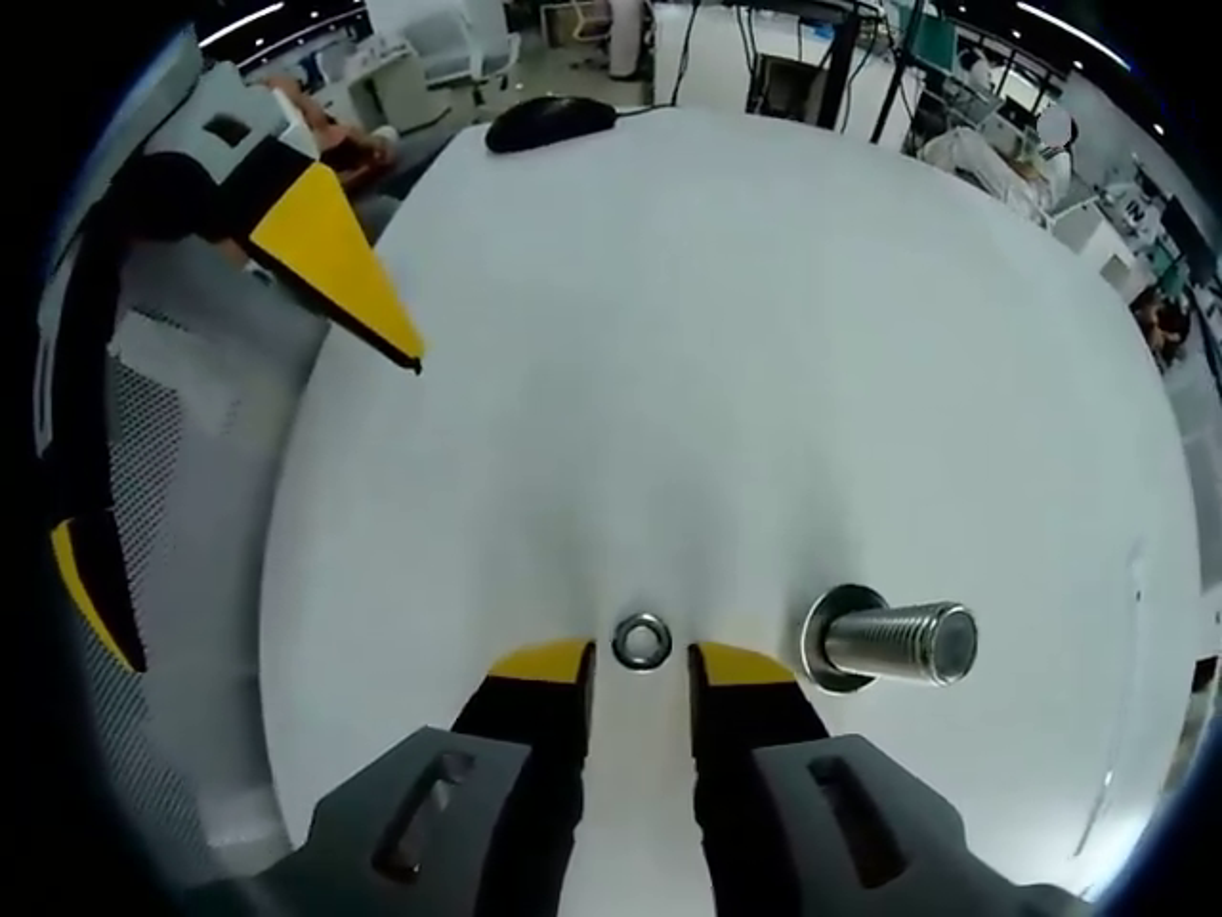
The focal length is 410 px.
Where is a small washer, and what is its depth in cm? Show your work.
Position in the image: (642, 642)
Edges: (611, 642), (671, 642)
Span in the image = 671 - 611 = 60 px
Actual span ≈ 1.9 cm
Distance from the camera = focal length × actual span / span in the image = 410 × 1.9 / 60 = 13.0 cm
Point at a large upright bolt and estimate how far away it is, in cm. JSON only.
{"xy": [898, 642], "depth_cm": 6.9}
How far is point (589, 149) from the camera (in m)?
0.23
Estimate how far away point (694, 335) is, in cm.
16.3
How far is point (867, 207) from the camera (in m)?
0.21
